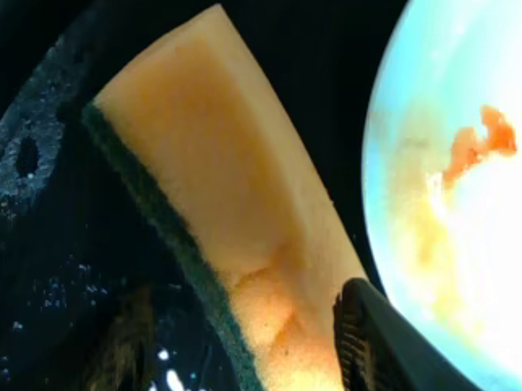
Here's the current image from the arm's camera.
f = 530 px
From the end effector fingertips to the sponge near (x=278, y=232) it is 0.023 m.
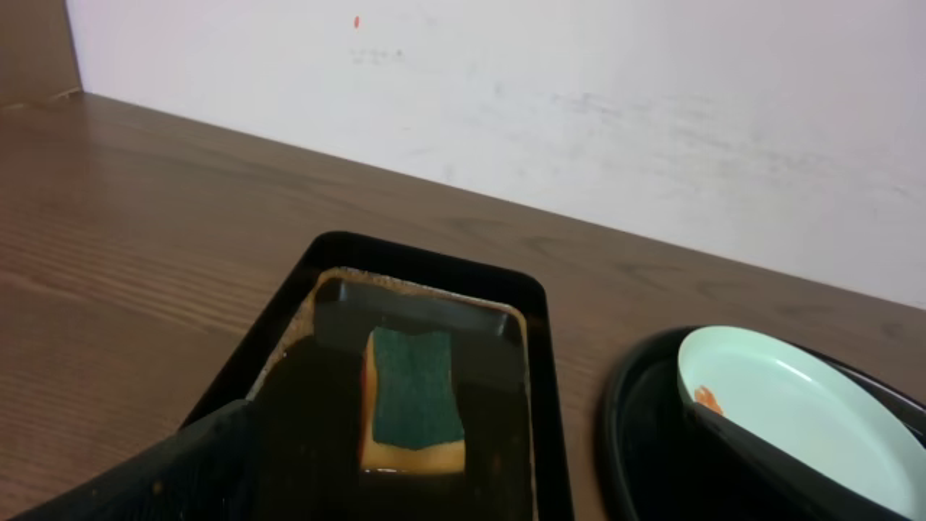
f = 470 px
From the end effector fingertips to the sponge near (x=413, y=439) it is 0.169 m.
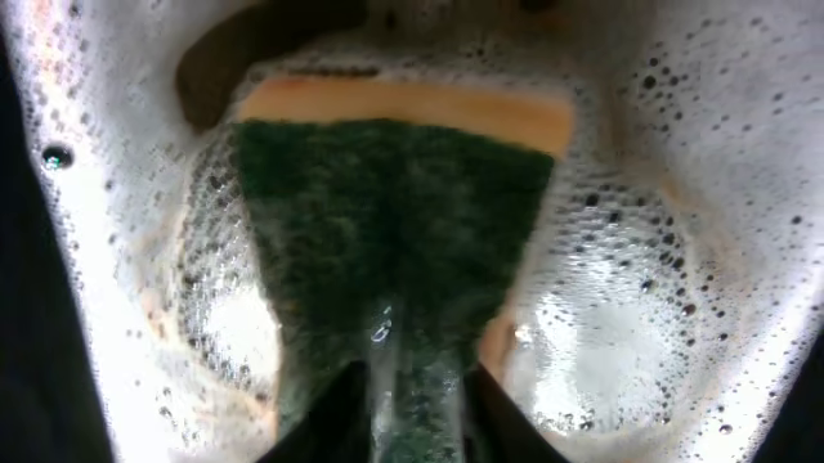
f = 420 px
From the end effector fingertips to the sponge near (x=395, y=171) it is 0.047 m.
